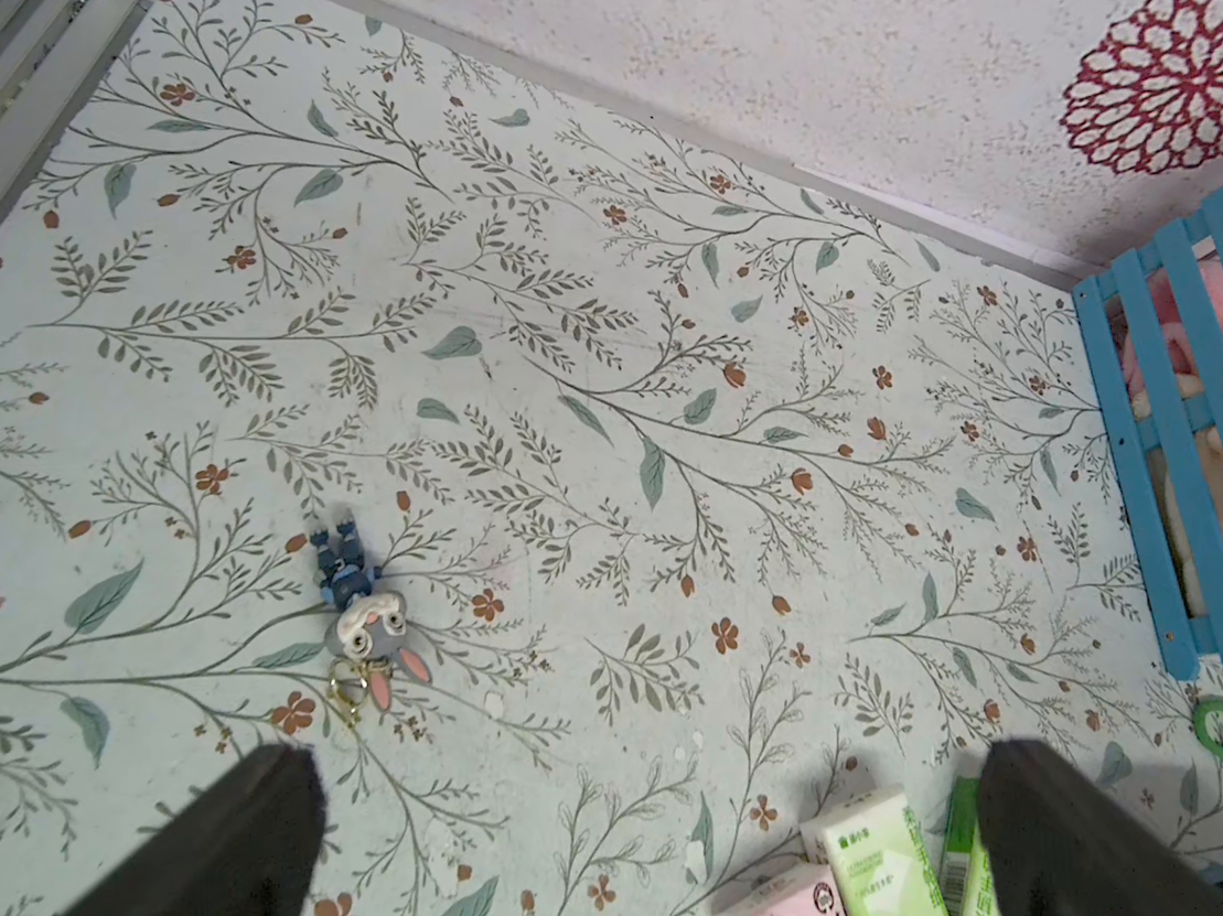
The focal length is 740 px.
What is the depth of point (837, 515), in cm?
46.1
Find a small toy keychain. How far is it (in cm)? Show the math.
Pixel: (364, 636)
Edges: (326, 531), (387, 710)
Apparent span = √((387 − 326)² + (710 − 531)²) = 189 px
Real span ≈ 8.4 cm
Distance = focal length × real span / apparent span = 740 × 8.4 / 189 = 32.9 cm
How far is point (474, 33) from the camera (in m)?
0.55
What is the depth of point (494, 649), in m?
0.35
